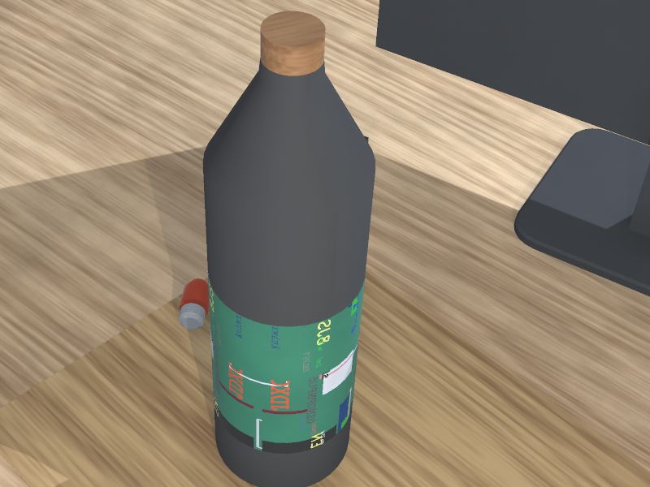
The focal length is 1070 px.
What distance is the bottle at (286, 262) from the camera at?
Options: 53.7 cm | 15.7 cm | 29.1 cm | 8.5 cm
53.7 cm
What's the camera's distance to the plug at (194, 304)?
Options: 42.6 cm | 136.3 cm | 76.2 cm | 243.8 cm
76.2 cm
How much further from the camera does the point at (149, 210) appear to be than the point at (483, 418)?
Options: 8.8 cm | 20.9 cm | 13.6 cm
13.6 cm
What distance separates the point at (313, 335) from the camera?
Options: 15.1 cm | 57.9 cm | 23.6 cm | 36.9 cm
57.9 cm
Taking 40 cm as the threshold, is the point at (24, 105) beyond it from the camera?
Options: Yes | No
Yes
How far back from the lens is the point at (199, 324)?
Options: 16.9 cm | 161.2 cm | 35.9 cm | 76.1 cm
76.1 cm
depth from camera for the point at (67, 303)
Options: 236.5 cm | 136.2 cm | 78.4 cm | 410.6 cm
78.4 cm
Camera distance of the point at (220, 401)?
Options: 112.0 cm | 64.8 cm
64.8 cm
